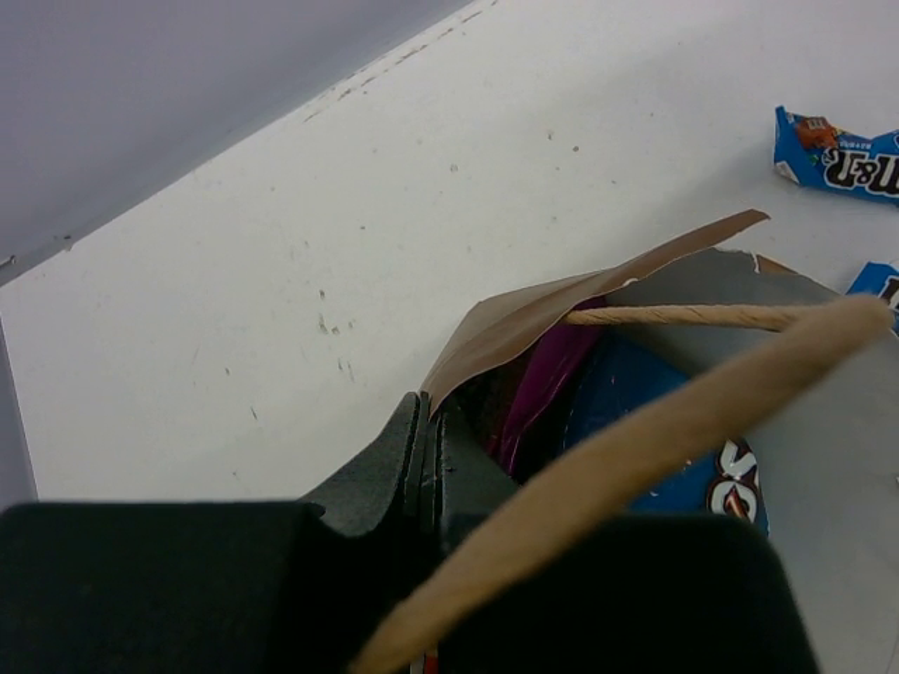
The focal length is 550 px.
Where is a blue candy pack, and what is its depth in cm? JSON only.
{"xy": [819, 155], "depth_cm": 39.9}
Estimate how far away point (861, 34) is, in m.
0.456
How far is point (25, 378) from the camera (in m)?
0.521
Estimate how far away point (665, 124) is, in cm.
46.7
